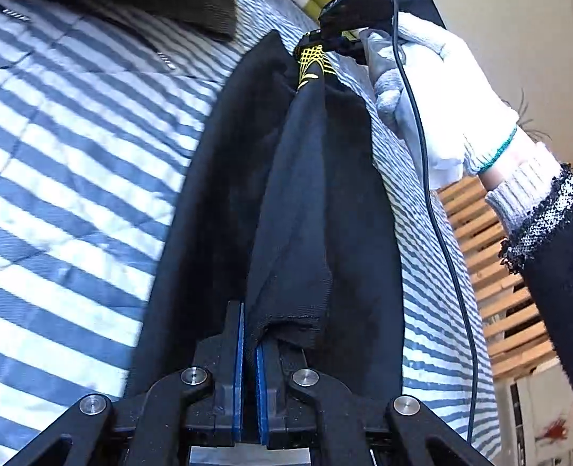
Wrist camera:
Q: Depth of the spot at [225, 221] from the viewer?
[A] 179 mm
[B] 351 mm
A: [A]
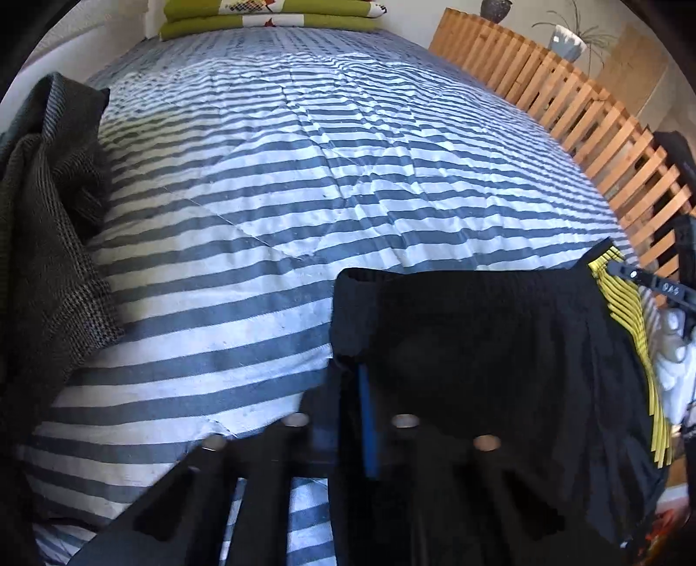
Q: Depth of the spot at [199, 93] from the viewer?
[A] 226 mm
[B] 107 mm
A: [A]
